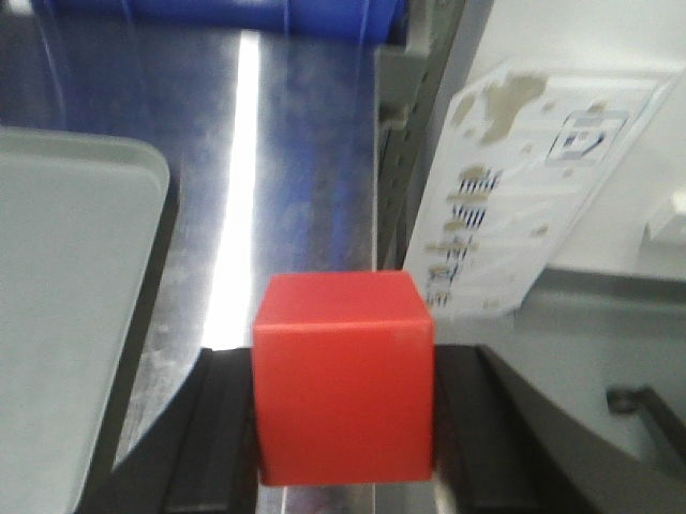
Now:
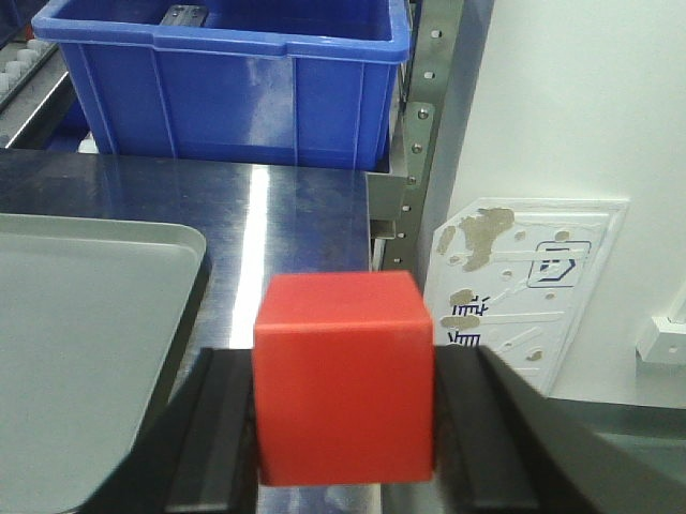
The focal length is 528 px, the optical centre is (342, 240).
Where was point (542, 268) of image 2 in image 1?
[567, 142]
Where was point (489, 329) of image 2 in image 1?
[496, 204]
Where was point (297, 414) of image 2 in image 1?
moved
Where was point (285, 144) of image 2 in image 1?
[273, 3]
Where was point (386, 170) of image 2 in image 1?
[402, 42]
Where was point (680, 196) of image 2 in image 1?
out of view
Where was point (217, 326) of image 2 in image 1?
[188, 290]
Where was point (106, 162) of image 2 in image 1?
[44, 31]
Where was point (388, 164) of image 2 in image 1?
[406, 32]
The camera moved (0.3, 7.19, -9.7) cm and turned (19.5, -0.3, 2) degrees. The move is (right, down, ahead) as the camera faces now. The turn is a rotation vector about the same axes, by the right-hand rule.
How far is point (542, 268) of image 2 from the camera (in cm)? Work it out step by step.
Match in image 1: (567, 142)
Lens distortion: small
Without the rotation = (567, 142) rotated by (-19.5, 0.3, -2) degrees = (568, 316)
Disparity in y = 316 − 268 = 48 px
Pixels from centre = 316 − 240 = 76 px
Depth = (focal length × move down − pixels from centre × move ahead) ÷ disparity = (528 × 7.19 − 76 × (-9.7)) ÷ 48 = (3796.32 − (-737.2)) ÷ 48 = 4533.52 ÷ 48 = 94.4 cm
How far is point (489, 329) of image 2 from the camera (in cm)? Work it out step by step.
Match in image 1: (496, 204)
Lens distortion: small
Without the rotation = (496, 204) rotated by (-19.5, 0.3, -2) degrees = (506, 382)
Disparity in y = 382 − 329 = 53 px
Pixels from centre = 382 − 240 = 142 px
Depth = (focal length × move down − pixels from centre × move ahead) ÷ disparity = (528 × 7.19 − 142 × (-9.7)) ÷ 53 = (3796.32 − (-1377.4)) ÷ 53 = 5173.72 ÷ 53 = 97.6 cm
